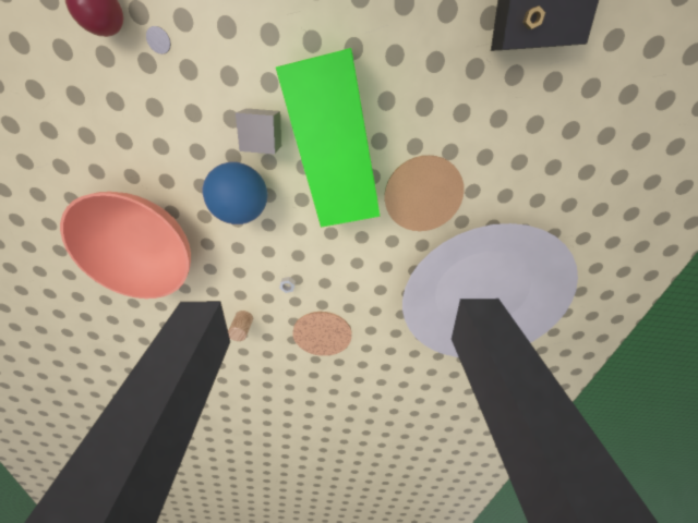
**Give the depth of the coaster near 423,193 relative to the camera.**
~0.375 meters

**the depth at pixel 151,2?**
~0.289 meters

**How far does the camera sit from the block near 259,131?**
~0.312 meters

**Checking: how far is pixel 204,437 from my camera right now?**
~0.664 meters

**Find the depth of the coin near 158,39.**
~0.302 meters

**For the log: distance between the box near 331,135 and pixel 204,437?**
~0.669 meters

